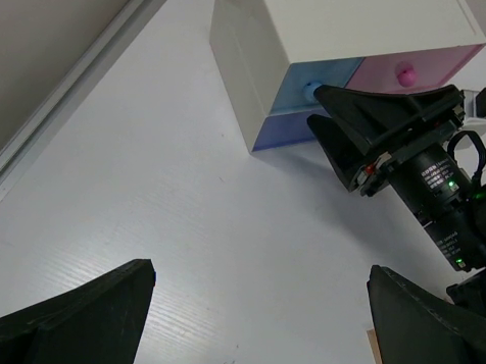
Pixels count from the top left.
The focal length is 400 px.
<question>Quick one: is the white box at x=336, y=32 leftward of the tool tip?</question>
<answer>No.</answer>
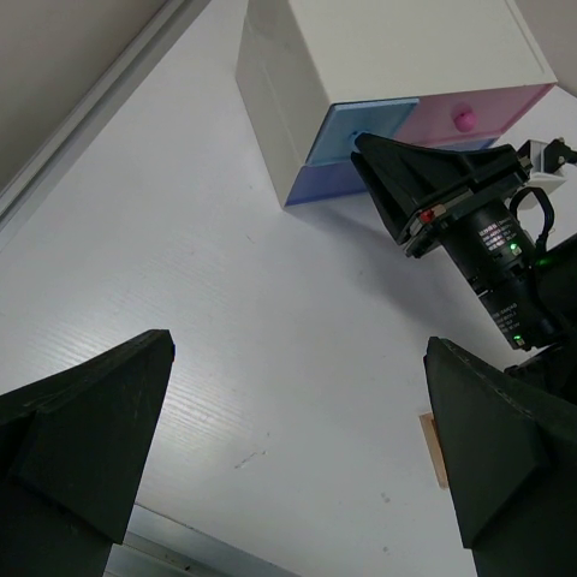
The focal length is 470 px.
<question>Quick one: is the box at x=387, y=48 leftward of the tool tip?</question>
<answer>No.</answer>
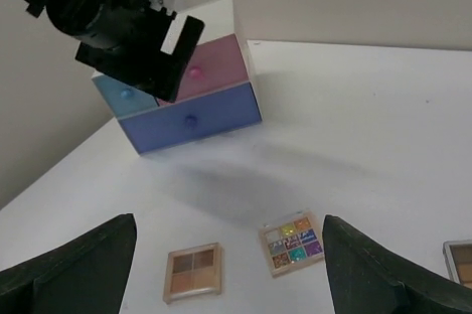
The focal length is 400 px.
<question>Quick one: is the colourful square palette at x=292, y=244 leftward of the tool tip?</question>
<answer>No.</answer>
